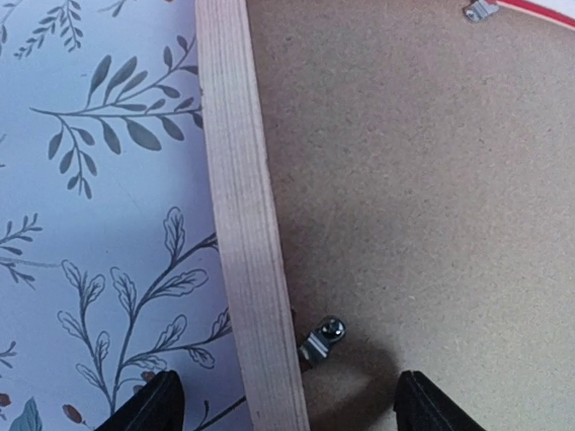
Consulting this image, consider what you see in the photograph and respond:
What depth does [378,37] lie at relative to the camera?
0.108 meters

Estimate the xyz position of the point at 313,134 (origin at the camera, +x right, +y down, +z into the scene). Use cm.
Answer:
(0.8, -2.5, 10.4)

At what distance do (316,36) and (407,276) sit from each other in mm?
85

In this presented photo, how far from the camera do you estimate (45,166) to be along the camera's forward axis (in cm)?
9.1

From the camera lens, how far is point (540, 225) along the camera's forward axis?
0.364ft

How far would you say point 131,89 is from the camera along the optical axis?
0.098m

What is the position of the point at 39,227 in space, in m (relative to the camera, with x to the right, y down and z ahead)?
(-0.079, 0.004, 0.090)

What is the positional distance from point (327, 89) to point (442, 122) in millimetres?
42

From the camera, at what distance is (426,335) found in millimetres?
104

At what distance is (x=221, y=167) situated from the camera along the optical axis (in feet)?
0.283

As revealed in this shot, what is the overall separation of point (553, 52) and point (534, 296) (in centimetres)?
11.5

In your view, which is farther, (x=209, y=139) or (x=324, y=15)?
(x=324, y=15)

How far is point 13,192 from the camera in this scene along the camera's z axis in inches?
3.50

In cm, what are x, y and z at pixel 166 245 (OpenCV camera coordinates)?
(-3.6, 0.9, 9.8)

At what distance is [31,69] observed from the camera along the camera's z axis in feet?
0.299

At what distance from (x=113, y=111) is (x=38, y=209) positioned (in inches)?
1.57

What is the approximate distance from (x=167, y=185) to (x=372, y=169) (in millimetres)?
63

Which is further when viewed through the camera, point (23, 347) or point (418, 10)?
point (418, 10)

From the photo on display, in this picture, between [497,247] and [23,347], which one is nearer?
[23,347]

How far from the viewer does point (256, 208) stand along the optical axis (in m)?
0.086

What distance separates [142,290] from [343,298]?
61 millimetres
